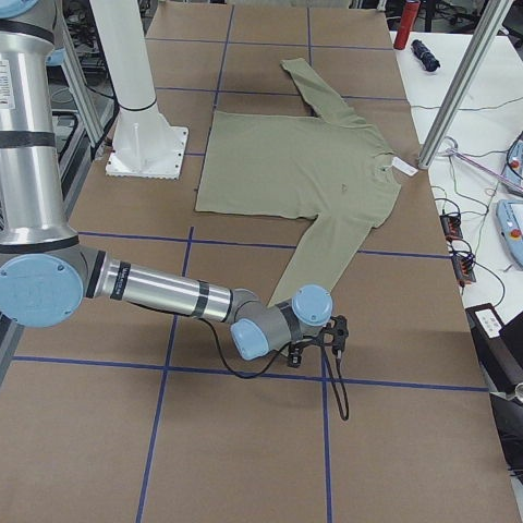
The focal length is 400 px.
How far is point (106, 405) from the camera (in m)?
0.967
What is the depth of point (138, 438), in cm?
92.8
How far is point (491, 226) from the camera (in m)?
1.419
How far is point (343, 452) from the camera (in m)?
0.911
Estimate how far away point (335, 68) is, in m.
1.819
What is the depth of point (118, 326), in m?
1.087
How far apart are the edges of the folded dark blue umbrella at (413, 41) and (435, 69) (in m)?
0.248
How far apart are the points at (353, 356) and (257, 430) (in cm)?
30.9
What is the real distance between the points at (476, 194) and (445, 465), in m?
1.024
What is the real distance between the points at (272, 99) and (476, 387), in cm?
128.4
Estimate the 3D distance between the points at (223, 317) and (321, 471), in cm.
40.9
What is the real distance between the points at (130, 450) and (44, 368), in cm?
31.1
